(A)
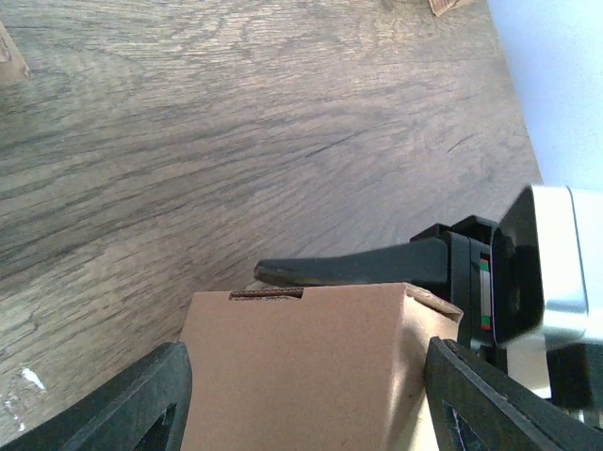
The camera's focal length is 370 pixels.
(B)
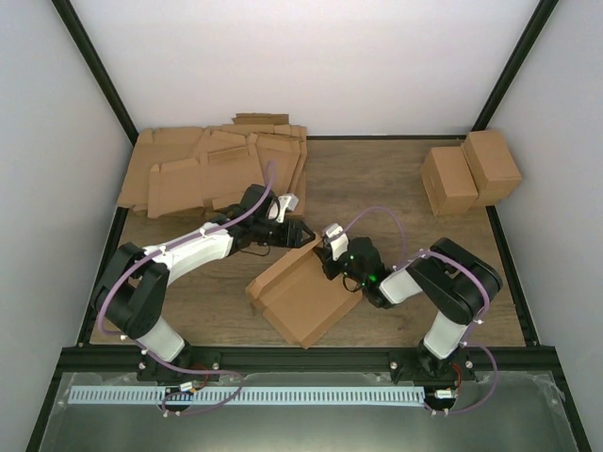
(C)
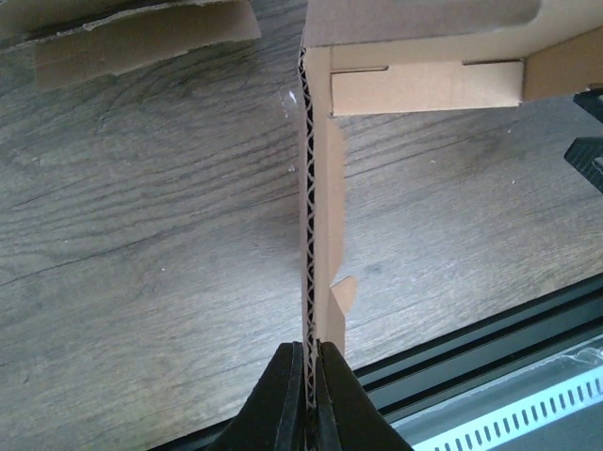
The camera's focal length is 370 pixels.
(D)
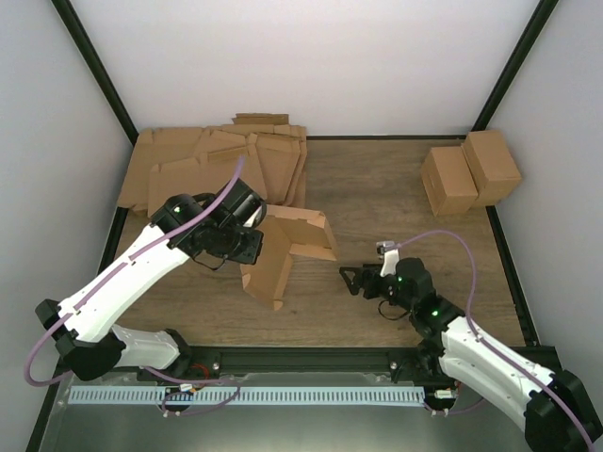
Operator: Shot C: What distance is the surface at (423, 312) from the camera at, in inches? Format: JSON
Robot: {"value_in": 14.1}
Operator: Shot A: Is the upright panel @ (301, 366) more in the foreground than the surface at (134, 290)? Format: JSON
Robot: {"value": true}
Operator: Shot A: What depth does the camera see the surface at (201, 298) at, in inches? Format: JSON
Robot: {"value_in": 7.0}
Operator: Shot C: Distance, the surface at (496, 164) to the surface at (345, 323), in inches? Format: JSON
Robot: {"value_in": 8.4}
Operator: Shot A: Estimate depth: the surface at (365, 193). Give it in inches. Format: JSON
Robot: {"value_in": 11.3}
